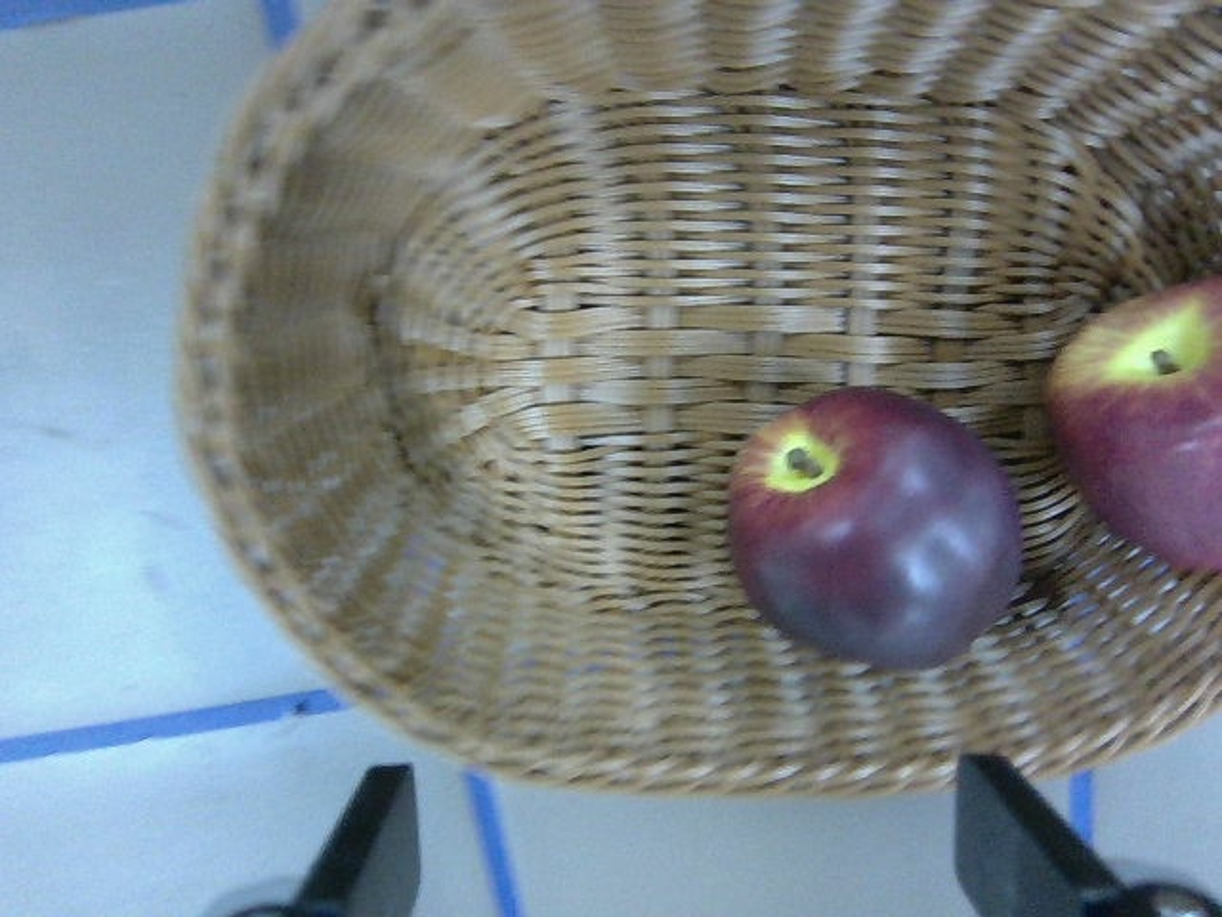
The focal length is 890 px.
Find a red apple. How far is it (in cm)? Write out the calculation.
Pixel: (875, 526)
Endpoints: (730, 528), (1020, 528)
Span in the image = 1020 - 730 = 290 px
Actual span ≈ 8.2 cm
Distance from the camera = focal length * actual span / span in the image = 890 * 8.2 / 290 = 25.2 cm
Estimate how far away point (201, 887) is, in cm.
34.9
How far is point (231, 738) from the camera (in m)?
0.33
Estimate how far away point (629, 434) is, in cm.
28.6
